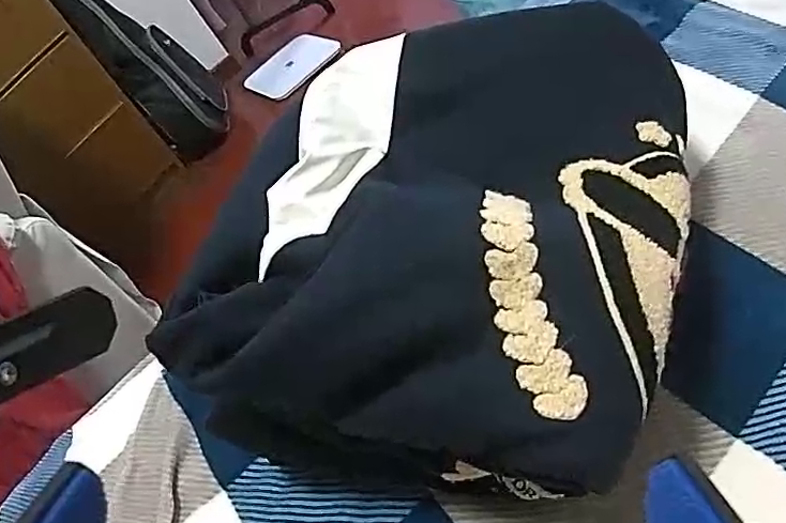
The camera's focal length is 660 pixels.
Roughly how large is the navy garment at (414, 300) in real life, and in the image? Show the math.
Real size ~ 33.9 cm
Edges: (383, 479), (463, 22)
Size in pixels = sqrt((463 - 383)**2 + (479 - 22)**2) = 464 px
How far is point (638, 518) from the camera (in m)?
0.386
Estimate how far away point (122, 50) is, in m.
1.728
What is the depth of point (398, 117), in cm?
43.3
